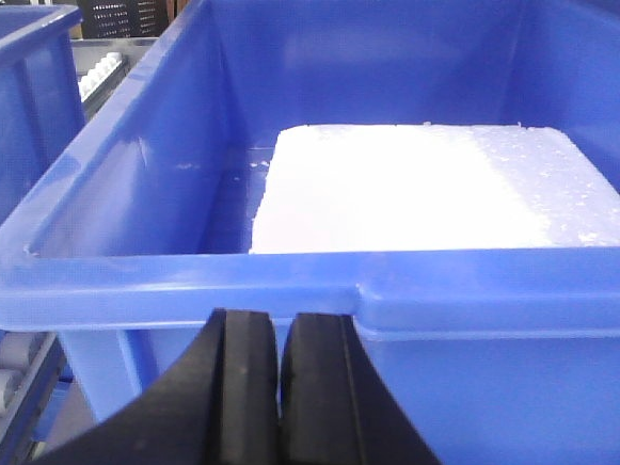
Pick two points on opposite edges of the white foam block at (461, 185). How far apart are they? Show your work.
True span: about 24.0 cm
Edge pixels: (265, 190), (606, 182)
Span in pixels = sqrt((606 - 265)^2 + (190 - 182)^2) = 341 px
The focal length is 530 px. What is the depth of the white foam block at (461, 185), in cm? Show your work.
Depth = focal length * true span / span in pixels = 530 * 24.0 / 341 = 37.3 cm
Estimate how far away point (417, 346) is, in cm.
16.0
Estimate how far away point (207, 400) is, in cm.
8.2
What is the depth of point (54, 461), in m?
0.064
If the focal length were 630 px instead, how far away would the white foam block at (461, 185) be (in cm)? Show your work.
Depth = focal length * true span / span in pixels = 630 * 24.0 / 341 = 44.3 cm
